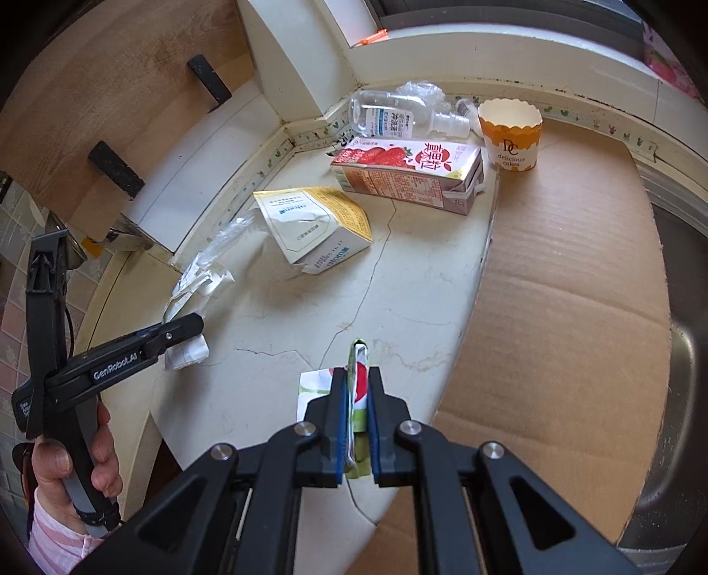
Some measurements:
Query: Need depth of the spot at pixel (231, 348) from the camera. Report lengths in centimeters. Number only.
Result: 23.6
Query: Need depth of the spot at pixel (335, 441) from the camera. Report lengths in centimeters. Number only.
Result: 7.0
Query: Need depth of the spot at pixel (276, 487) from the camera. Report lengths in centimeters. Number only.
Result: 4.9
